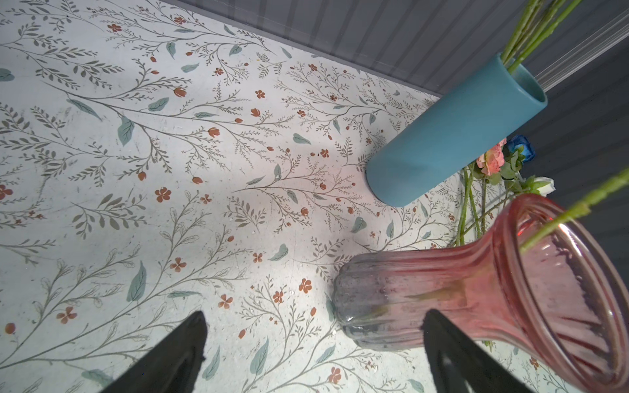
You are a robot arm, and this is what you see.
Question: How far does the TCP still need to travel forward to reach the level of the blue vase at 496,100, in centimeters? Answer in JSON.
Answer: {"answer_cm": 17.2}

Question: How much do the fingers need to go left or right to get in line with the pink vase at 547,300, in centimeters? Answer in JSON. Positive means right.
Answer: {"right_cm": 15.8}

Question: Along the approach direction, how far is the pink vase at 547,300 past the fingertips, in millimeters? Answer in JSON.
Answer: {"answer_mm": 41}

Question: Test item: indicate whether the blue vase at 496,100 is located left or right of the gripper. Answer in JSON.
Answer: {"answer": "right"}

